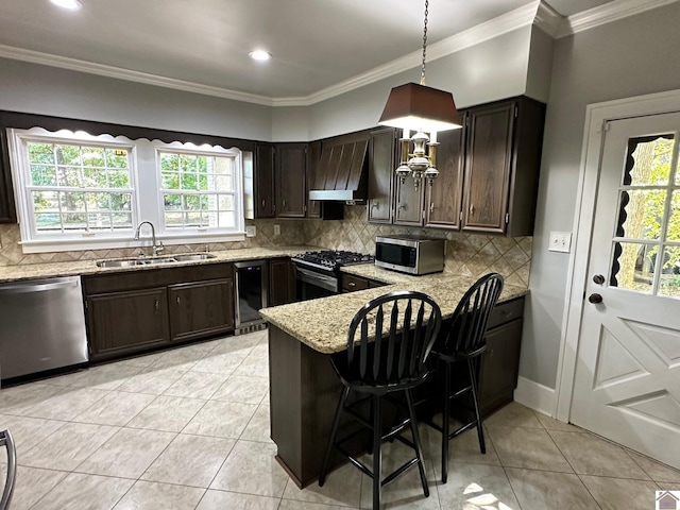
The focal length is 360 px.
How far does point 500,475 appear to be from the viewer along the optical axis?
1991 mm

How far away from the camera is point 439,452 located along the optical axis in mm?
2188

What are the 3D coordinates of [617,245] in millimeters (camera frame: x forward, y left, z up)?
(2240, -1726, 56)

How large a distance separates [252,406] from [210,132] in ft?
9.51

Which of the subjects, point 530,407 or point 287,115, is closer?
point 530,407

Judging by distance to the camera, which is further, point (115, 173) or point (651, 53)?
point (115, 173)

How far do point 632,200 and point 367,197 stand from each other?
2.02 metres

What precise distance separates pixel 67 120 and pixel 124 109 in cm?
48

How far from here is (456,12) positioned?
2254 mm

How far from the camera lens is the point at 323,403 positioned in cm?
187

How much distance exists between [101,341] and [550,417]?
369 centimetres

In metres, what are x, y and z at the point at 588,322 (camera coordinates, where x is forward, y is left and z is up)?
(2.37, -1.63, -0.44)

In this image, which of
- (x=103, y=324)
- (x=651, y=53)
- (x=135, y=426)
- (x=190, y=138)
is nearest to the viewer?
(x=651, y=53)

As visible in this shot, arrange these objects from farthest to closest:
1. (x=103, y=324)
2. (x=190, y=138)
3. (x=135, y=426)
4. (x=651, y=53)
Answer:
(x=190, y=138), (x=103, y=324), (x=135, y=426), (x=651, y=53)

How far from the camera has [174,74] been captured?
347 cm

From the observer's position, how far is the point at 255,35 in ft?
8.55

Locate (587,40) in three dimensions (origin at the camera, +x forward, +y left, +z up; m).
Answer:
(2.25, -1.54, 1.34)

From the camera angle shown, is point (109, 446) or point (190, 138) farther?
point (190, 138)

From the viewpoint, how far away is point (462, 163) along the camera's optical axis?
264 centimetres

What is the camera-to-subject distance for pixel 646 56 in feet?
6.68

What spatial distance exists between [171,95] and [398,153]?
241 cm

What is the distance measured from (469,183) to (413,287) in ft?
2.81

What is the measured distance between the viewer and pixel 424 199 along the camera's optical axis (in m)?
2.95
